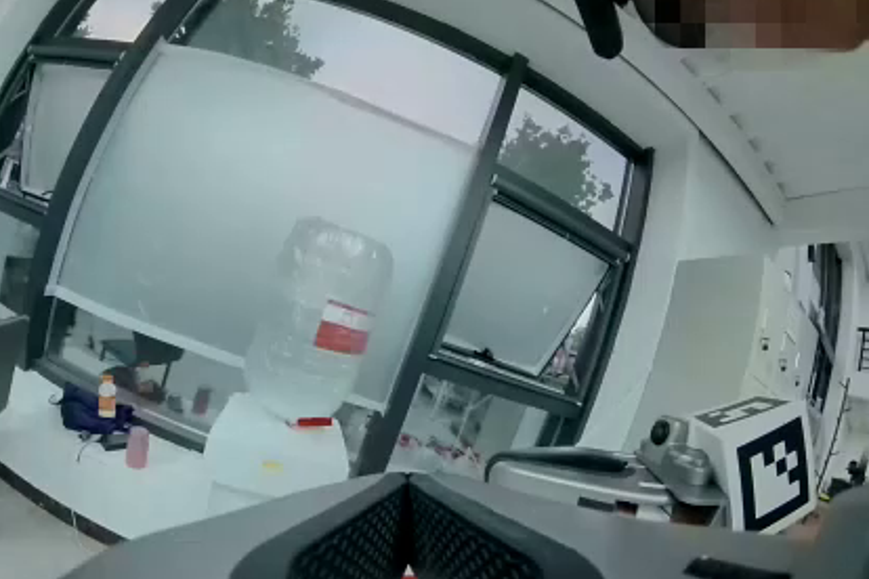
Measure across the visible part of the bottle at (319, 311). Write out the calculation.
Actual size ≈ 42.5 cm
Edge pixels: (283, 417), (348, 228)
Apparent size = √((348 − 283)² + (417 − 228)²) = 200 px
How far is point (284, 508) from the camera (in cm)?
7.8
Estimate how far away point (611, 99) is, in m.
1.33
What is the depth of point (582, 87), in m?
1.33
